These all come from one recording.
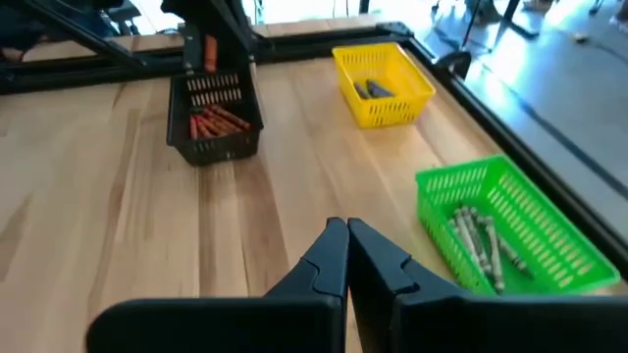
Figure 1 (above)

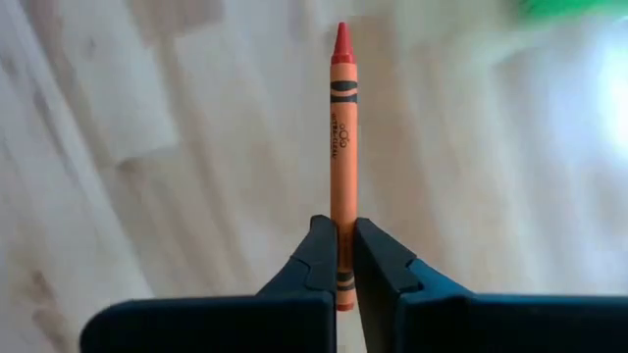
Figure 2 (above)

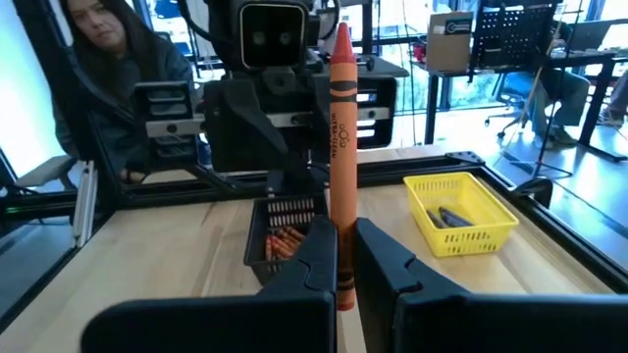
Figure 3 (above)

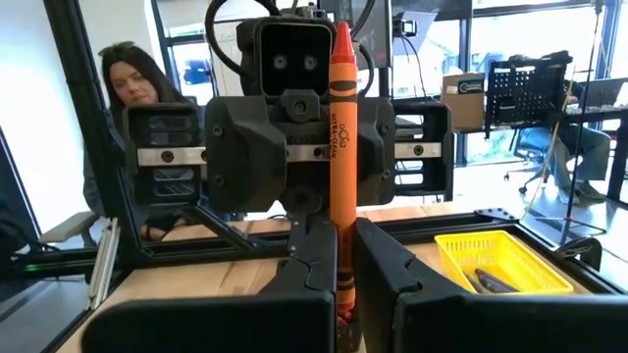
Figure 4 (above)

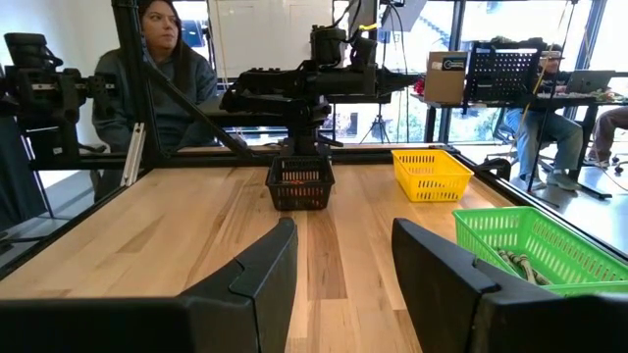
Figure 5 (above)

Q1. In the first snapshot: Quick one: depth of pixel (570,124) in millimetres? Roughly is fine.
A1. 1881

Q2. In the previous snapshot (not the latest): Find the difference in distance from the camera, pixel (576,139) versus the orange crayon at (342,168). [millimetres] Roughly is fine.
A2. 2321

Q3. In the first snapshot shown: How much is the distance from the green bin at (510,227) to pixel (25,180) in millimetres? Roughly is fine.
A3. 577

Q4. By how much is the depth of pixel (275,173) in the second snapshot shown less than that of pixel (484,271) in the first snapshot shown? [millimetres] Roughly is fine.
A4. 140

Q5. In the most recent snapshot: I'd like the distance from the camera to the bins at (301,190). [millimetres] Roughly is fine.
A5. 516

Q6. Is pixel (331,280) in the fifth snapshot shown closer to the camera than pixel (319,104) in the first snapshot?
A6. yep

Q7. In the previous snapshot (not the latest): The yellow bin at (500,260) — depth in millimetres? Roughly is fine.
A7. 496

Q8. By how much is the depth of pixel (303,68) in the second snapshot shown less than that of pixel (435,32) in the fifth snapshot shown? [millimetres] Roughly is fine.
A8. 3330

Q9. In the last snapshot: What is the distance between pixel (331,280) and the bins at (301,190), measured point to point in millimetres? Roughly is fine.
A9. 182

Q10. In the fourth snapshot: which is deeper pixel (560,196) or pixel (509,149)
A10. pixel (509,149)

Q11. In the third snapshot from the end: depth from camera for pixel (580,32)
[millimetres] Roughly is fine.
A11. 2244

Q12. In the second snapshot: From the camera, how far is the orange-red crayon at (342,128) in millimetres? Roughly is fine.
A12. 94

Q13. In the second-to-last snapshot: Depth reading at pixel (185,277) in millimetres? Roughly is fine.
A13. 554

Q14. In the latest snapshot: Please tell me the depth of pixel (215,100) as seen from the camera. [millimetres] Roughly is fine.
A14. 1327

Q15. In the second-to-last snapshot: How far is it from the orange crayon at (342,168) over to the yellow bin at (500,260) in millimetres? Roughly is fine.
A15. 505

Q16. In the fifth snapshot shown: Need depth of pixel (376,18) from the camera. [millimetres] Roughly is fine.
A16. 1097

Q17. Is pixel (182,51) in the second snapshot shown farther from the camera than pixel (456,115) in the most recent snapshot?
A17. nope

